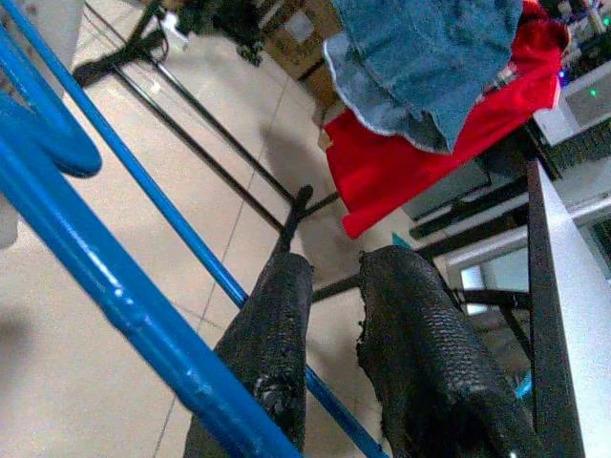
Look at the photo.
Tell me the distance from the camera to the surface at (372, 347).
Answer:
Approx. 0.080 meters.
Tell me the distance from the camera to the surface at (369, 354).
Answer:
Approx. 0.082 meters.
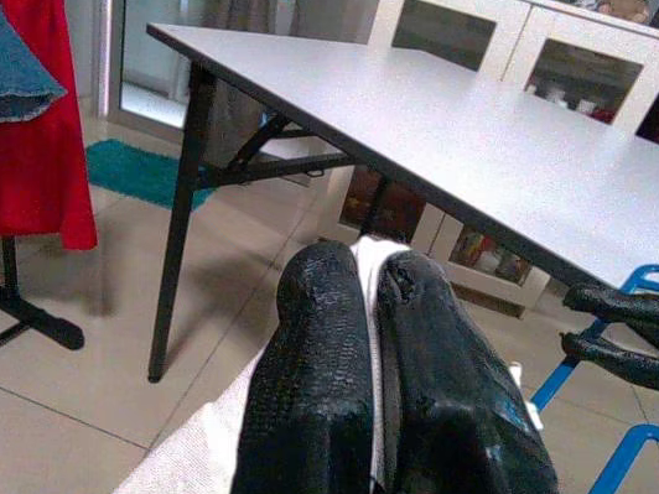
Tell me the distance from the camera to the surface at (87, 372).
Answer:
Approx. 0.974 meters.
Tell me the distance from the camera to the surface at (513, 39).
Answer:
Approx. 1.165 meters.
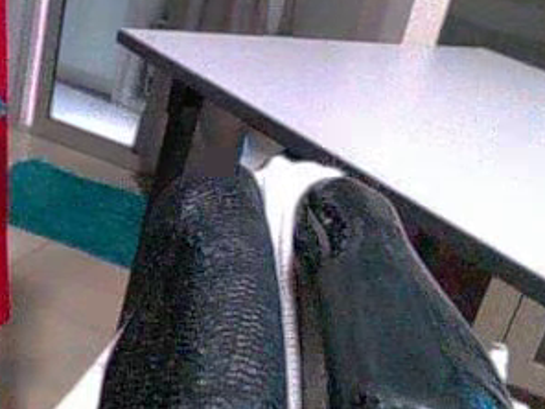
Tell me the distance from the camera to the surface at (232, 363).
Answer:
Approx. 0.061 meters.
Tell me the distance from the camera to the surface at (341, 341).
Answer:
Approx. 0.064 meters.
